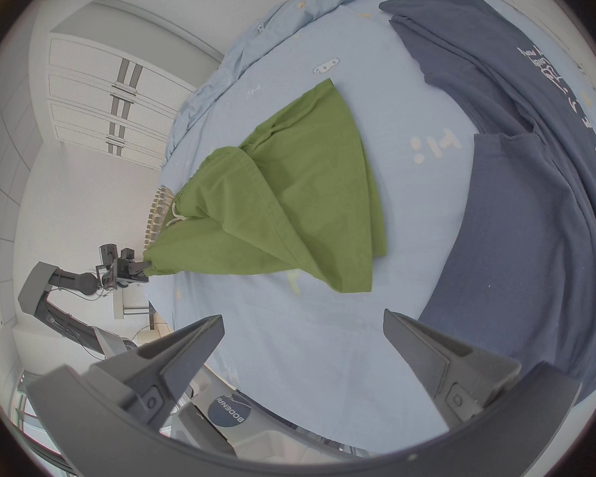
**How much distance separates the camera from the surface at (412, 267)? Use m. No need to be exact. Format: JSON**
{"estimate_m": 0.13}

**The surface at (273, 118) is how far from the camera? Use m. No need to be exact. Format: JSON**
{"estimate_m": 0.24}

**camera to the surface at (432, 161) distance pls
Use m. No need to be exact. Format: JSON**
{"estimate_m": 0.13}

